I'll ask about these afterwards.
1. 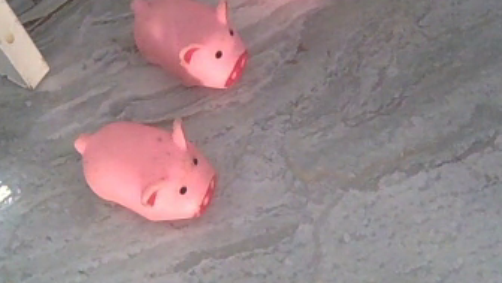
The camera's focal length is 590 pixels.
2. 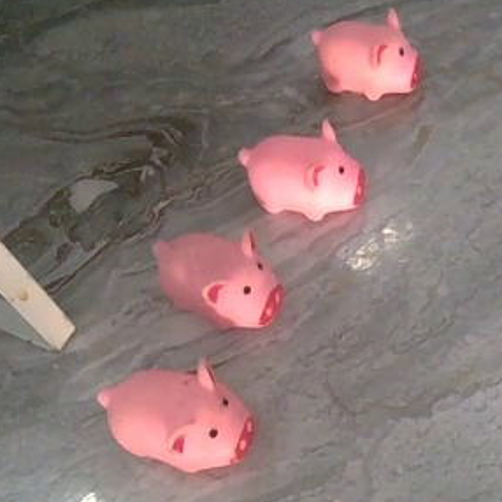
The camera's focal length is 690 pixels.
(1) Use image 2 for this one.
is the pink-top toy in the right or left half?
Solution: Right
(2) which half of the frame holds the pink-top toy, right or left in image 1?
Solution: Left
